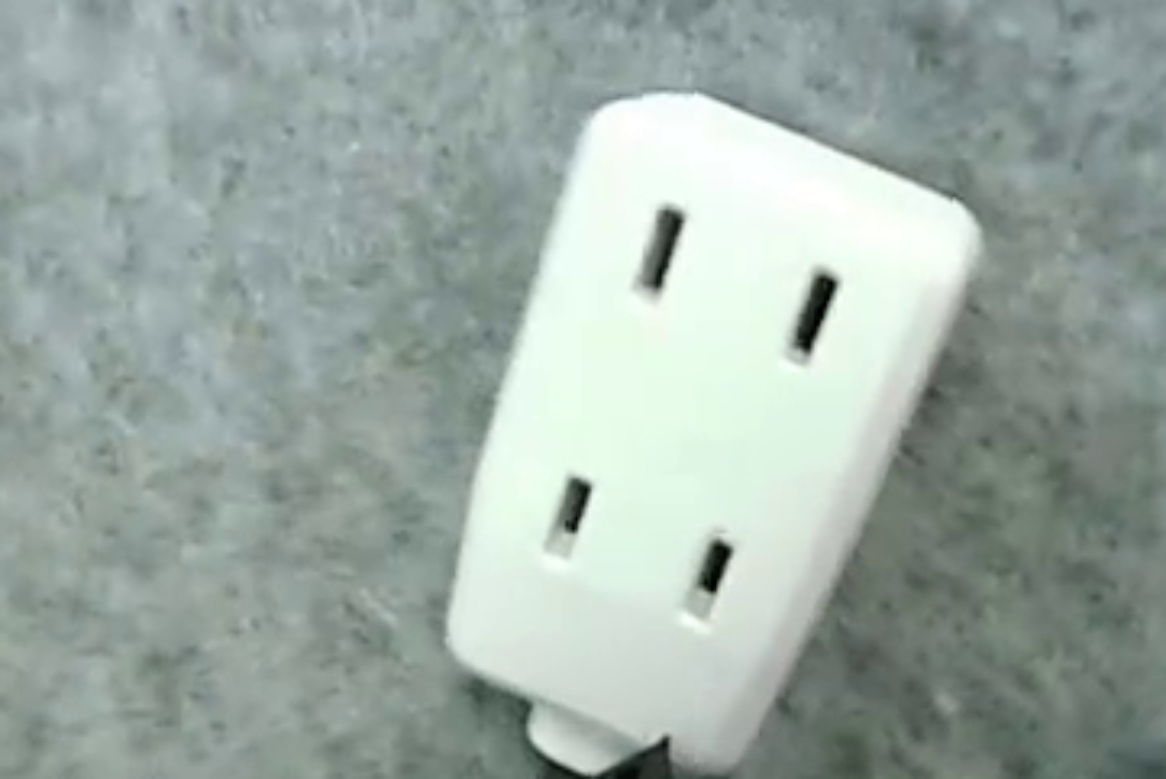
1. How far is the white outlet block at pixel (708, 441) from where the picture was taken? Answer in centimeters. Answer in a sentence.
Seen from the camera, the white outlet block at pixel (708, 441) lies at a depth of 11 centimeters.
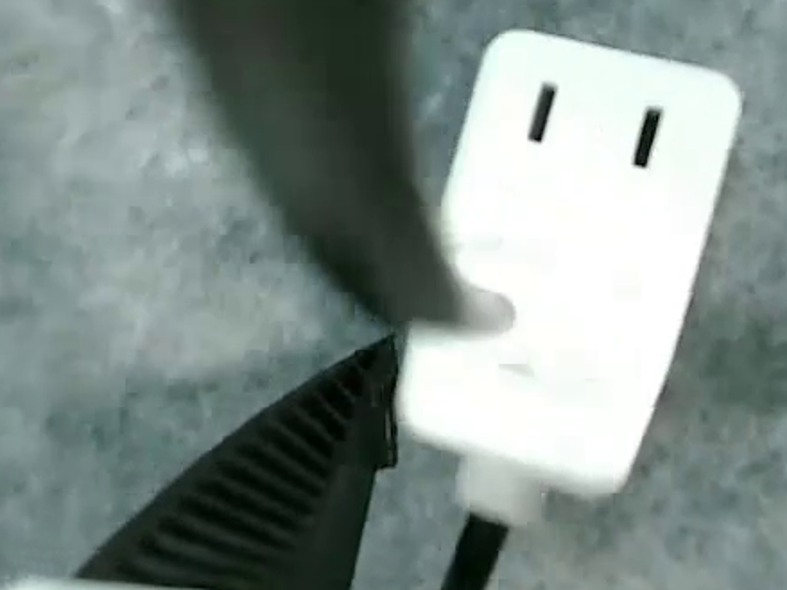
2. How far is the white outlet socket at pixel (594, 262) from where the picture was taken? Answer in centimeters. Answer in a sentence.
Seen from the camera, the white outlet socket at pixel (594, 262) lies at a depth of 10 centimeters.
